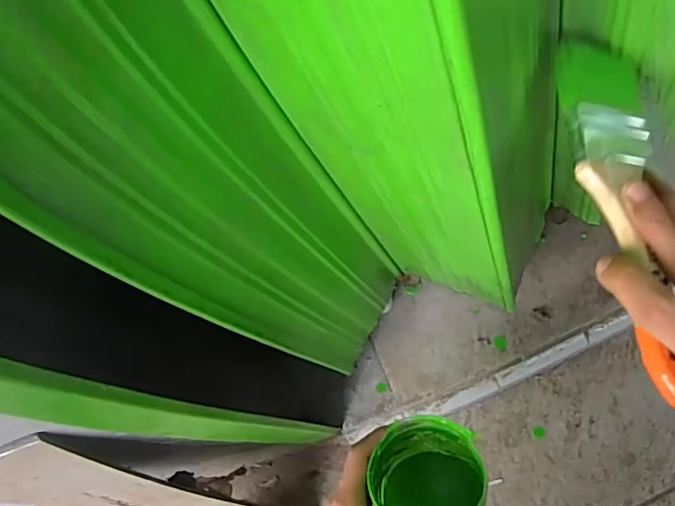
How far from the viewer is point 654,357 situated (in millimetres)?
203

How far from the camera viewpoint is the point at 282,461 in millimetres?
597

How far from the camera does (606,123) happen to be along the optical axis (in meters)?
0.257

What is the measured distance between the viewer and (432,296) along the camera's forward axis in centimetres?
56.6

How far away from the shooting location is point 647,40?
254 mm

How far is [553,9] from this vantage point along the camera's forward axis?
27.0 cm

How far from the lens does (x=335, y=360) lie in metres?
0.492

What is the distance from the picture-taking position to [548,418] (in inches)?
20.64

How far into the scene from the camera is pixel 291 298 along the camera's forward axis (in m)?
0.381
